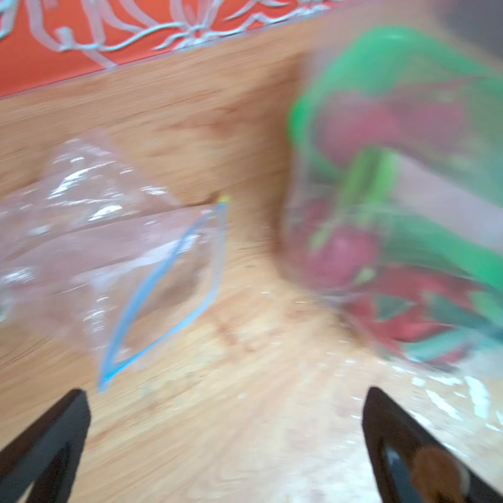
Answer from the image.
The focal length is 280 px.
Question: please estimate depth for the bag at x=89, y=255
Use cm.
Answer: 34.8 centimetres.

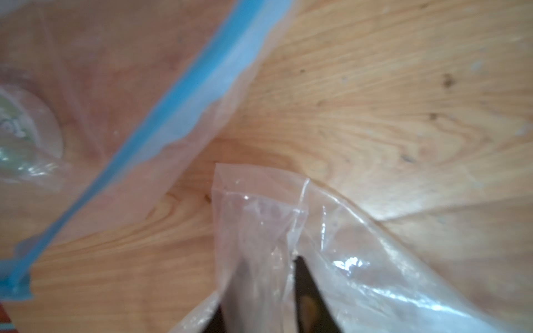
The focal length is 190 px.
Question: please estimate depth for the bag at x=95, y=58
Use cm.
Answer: 9.0 centimetres.

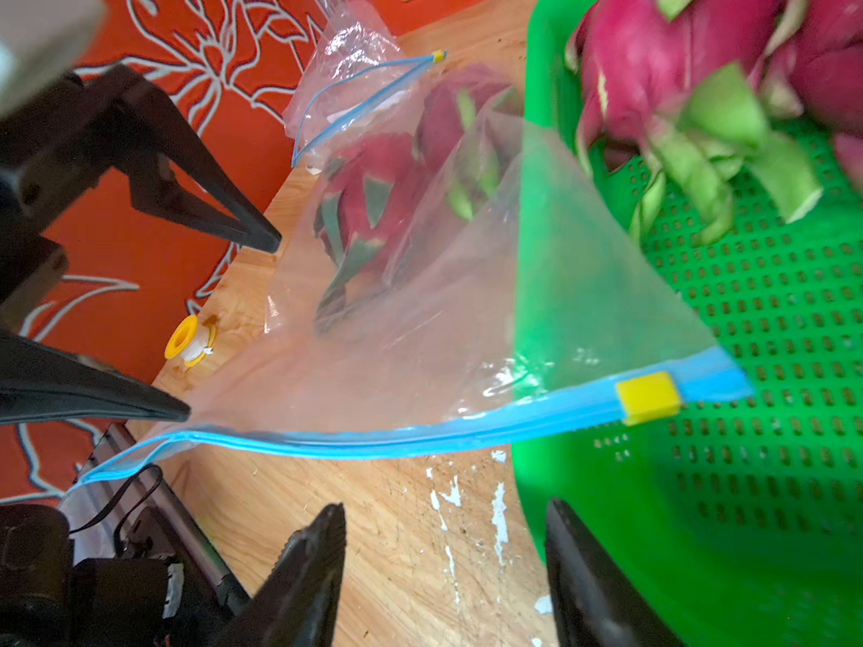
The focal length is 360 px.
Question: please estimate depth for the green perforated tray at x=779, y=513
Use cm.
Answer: 15.0 centimetres.

